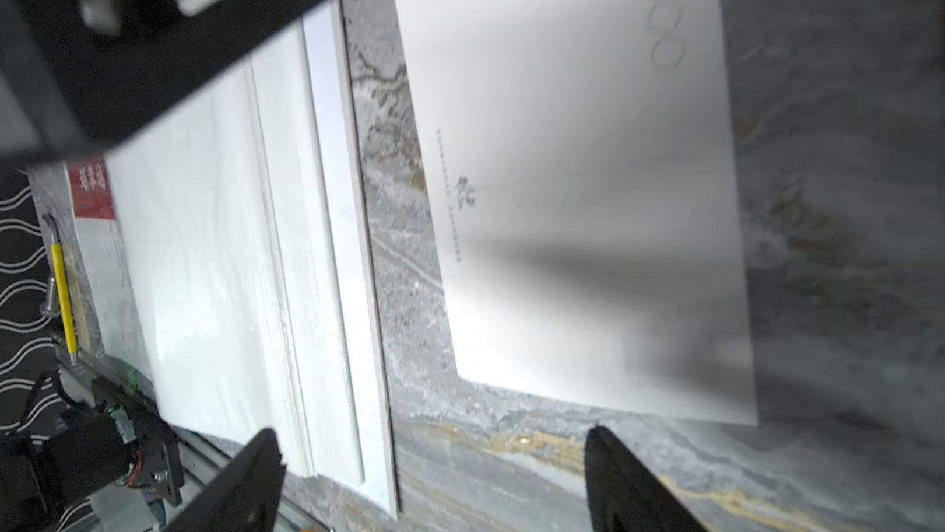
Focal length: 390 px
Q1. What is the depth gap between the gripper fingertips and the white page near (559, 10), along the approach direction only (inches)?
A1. Estimated 2.6 inches.

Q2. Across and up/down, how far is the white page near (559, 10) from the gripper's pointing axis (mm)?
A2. You'd move 35 millimeters right and 90 millimeters up.

